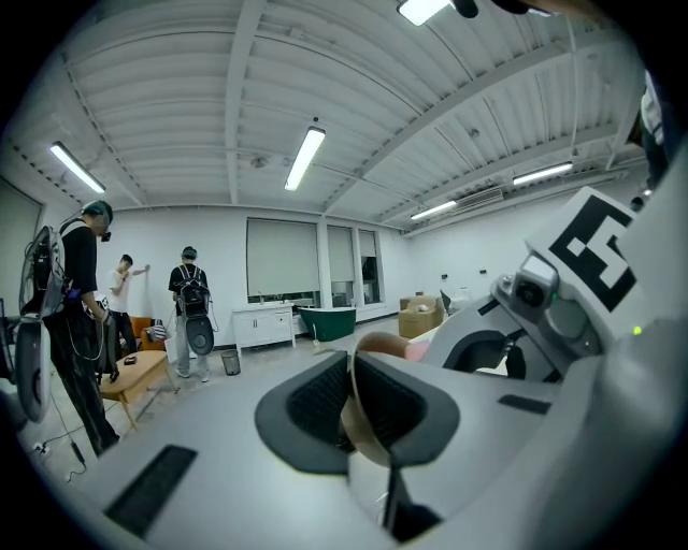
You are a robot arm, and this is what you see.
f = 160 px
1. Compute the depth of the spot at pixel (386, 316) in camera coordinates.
Somewhere near 4.49 meters.
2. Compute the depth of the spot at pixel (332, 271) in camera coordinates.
Somewhere near 3.94 meters.
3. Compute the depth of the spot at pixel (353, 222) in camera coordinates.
Somewhere near 4.31 meters.
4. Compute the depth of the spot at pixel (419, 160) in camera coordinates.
Somewhere near 2.15 meters.
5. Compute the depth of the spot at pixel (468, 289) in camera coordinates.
Somewhere near 3.68 meters.
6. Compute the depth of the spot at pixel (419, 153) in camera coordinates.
Somewhere near 1.97 meters.
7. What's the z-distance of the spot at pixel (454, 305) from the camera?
Approximately 3.56 meters.
